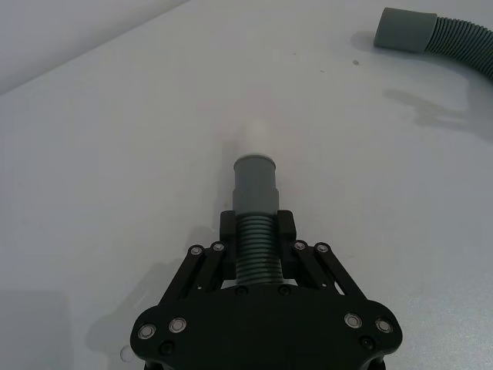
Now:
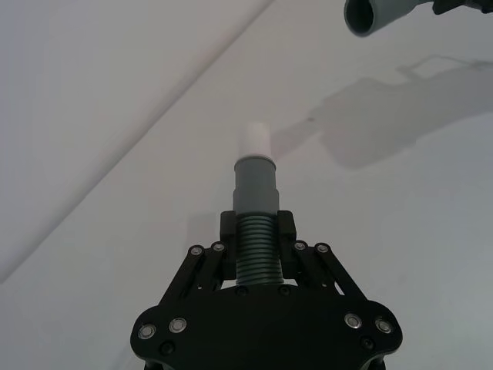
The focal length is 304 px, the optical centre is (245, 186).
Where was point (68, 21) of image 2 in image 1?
out of view
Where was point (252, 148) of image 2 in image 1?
moved
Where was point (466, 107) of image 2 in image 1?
out of view
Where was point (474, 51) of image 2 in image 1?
out of view
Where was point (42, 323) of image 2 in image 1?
out of view
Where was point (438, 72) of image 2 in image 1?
out of view
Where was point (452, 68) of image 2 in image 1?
out of view
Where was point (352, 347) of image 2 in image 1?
on the gripper
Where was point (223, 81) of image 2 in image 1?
out of view
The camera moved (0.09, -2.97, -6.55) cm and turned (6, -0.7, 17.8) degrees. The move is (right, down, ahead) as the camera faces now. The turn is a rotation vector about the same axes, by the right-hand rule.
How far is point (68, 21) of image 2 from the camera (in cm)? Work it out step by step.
Same point in image 1: out of view, so can't triangulate
Depth: about 23.5 cm
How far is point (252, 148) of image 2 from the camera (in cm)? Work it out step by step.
Same point in image 1: it moved, so can't triangulate
Depth: about 17.0 cm
